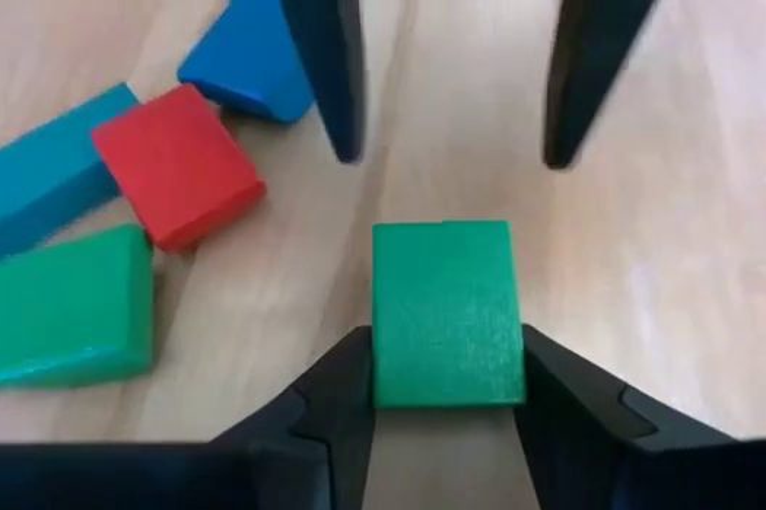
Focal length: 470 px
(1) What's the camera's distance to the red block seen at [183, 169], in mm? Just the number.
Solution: 114
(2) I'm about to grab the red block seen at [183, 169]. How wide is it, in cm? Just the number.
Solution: 2.8
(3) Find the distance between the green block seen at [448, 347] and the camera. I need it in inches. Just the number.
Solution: 3.7
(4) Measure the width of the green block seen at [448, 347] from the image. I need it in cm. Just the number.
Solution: 3.0
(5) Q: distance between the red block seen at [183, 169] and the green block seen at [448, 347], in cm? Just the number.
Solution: 7.6
